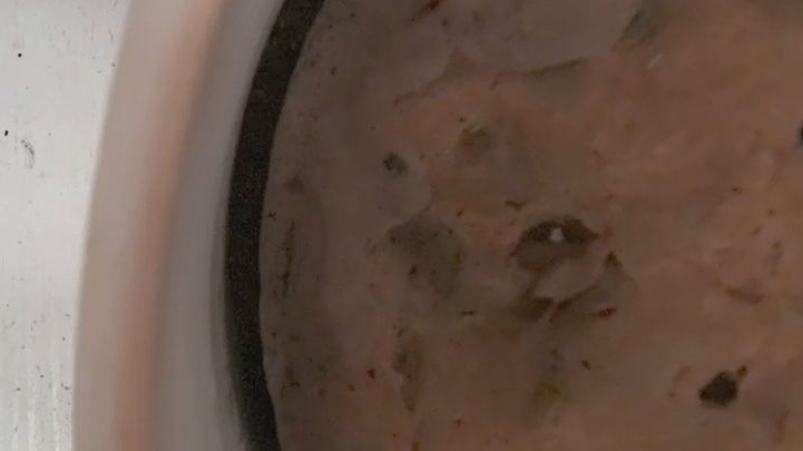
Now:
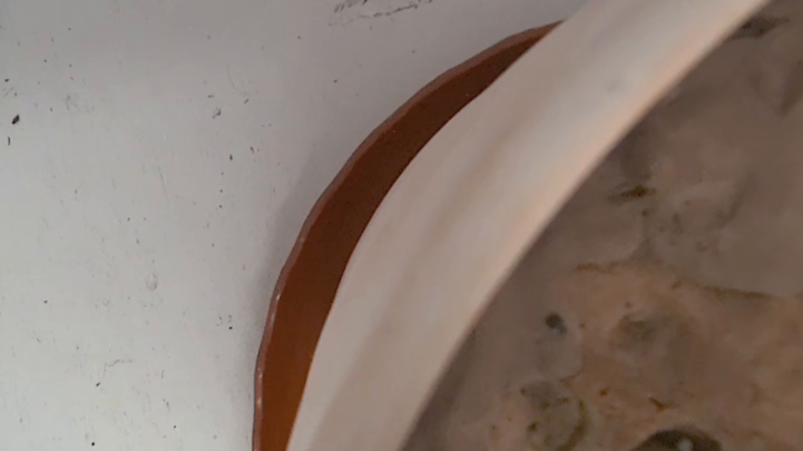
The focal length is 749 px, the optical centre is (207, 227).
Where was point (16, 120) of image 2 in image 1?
out of view
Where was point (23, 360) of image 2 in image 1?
out of view
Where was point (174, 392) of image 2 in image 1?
[122, 23]
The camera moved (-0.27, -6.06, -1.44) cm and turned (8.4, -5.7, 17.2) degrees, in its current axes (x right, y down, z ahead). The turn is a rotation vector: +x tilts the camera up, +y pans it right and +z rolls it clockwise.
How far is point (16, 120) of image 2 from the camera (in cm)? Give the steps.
Match in image 1: out of view, so can't triangulate
Estimated depth ~ 21.8 cm
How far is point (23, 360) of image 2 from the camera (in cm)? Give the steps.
Match in image 1: out of view, so can't triangulate
Estimated depth ~ 22.4 cm
